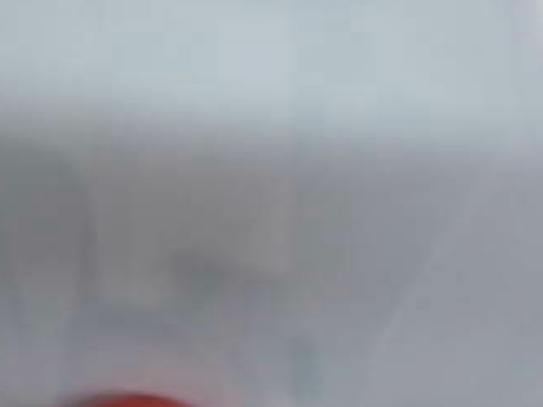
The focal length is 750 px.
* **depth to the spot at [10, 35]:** 8.0 cm
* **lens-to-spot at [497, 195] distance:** 8.5 cm
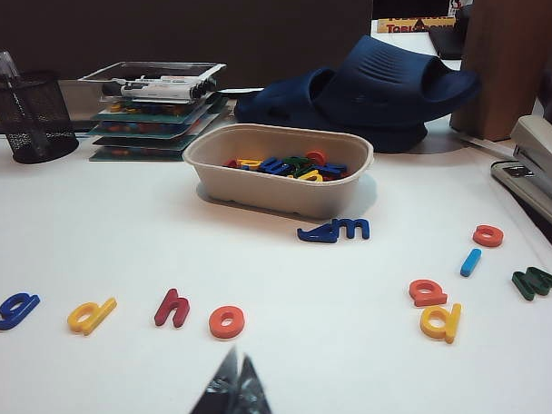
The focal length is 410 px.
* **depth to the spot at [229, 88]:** 70.3 cm
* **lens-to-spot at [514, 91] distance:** 48.2 cm
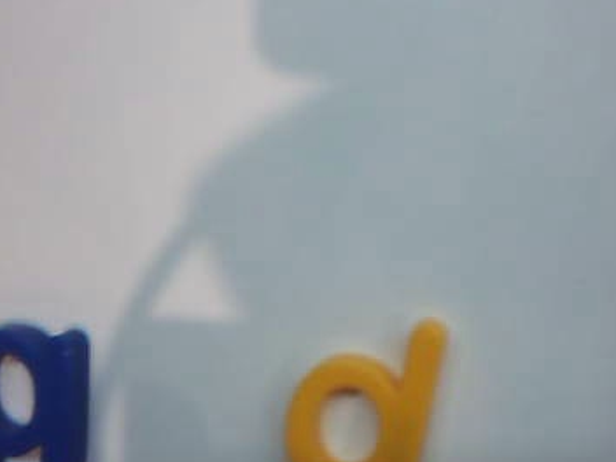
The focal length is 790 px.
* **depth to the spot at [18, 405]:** 14.8 cm
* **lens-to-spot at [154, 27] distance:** 13.8 cm
